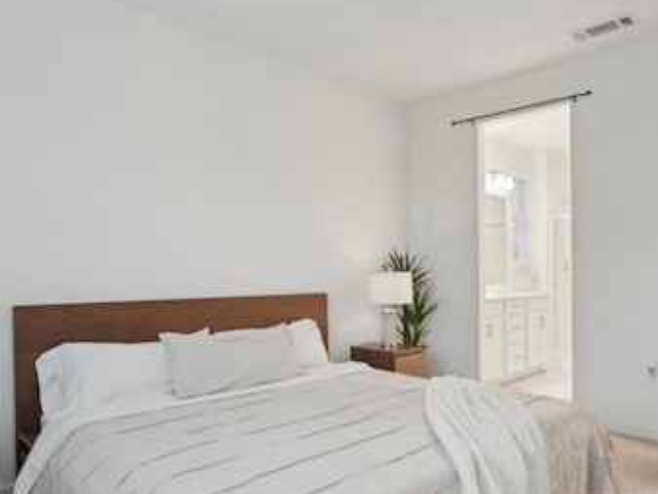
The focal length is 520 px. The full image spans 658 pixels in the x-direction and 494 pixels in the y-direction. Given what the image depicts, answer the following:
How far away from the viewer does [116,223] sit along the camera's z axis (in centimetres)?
339

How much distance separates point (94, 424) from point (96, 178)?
61.4 inches

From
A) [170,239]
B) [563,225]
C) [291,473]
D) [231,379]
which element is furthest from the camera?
[563,225]

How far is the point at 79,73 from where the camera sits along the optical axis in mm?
3313

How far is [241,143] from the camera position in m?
4.04

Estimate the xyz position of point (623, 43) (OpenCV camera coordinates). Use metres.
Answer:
(2.21, -1.51, 3.78)

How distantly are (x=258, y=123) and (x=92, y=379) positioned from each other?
224cm

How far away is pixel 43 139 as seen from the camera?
10.4ft

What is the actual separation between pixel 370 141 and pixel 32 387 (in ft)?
11.0

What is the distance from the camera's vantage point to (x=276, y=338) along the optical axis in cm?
337

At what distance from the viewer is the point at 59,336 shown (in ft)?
10.1

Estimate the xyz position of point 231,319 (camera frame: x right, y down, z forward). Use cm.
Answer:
(-68, 53, 378)

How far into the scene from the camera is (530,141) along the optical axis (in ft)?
21.1

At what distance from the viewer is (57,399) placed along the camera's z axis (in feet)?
9.28

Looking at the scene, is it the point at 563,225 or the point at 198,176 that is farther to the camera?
the point at 563,225

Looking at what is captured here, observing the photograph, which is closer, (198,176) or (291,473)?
(291,473)

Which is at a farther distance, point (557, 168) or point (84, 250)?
point (557, 168)

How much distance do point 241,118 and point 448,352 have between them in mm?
2831

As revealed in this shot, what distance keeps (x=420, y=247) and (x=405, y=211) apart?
1.33ft

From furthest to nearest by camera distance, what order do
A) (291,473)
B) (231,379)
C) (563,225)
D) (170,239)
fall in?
(563,225)
(170,239)
(231,379)
(291,473)

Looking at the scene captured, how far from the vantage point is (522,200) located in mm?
6882

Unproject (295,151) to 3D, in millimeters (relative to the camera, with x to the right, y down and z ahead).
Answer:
(-250, -775, 4378)

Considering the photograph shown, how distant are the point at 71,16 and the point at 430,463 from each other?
320cm
